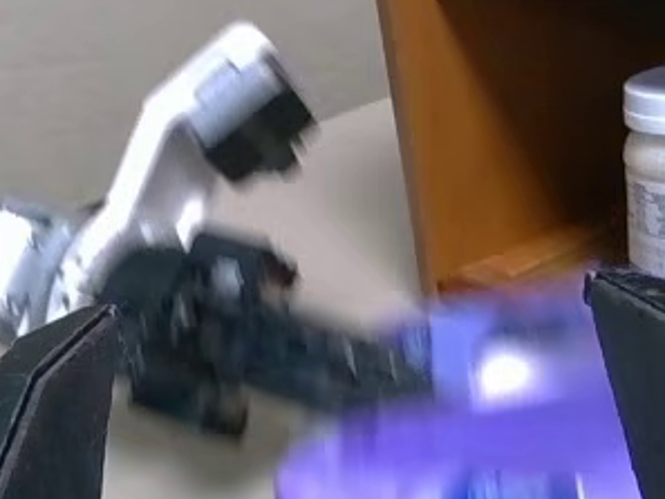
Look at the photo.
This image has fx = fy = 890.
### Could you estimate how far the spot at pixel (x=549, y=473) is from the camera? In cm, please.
I'd estimate 18.1 cm.

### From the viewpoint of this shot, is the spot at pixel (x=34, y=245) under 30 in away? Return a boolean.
true

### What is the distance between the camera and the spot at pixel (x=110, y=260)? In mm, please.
Depth: 291 mm.

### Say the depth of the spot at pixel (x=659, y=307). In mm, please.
Maybe 95 mm.

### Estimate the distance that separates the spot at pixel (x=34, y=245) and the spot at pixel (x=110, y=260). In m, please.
The distance is about 0.037 m.

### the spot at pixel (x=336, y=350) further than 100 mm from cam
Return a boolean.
true

